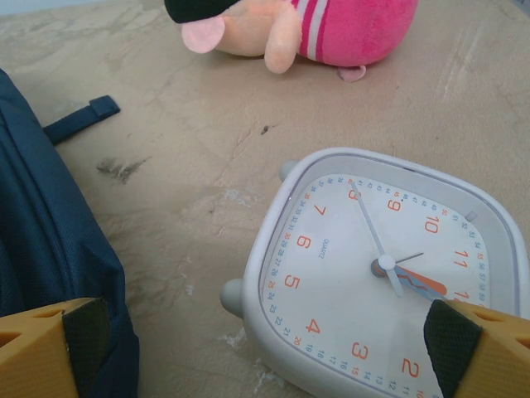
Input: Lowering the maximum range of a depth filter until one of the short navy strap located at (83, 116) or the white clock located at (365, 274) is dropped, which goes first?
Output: the short navy strap
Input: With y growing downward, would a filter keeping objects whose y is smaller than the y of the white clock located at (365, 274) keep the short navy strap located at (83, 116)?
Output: yes
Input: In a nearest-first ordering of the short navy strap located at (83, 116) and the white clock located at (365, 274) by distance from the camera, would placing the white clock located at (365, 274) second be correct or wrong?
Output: wrong
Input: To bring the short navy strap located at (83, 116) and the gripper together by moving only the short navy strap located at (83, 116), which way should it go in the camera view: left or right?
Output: right
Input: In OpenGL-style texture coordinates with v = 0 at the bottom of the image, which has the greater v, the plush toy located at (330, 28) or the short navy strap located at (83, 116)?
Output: the plush toy
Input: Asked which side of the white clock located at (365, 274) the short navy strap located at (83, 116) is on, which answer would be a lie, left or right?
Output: right
